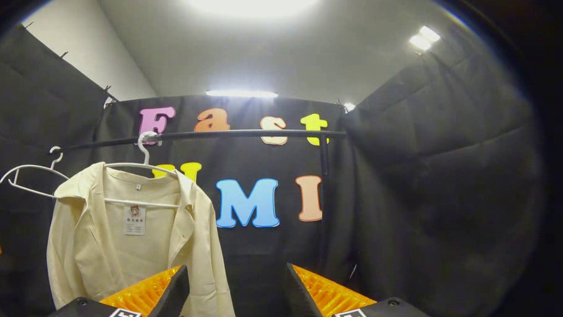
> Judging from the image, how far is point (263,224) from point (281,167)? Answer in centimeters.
39 cm
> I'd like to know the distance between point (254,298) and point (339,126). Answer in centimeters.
136 cm
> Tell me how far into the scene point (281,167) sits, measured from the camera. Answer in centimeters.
116 cm
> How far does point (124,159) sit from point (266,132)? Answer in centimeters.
109 cm
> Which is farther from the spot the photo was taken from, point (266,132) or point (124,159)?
point (124,159)
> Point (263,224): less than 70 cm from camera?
no
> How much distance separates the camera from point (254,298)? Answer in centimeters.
85 cm
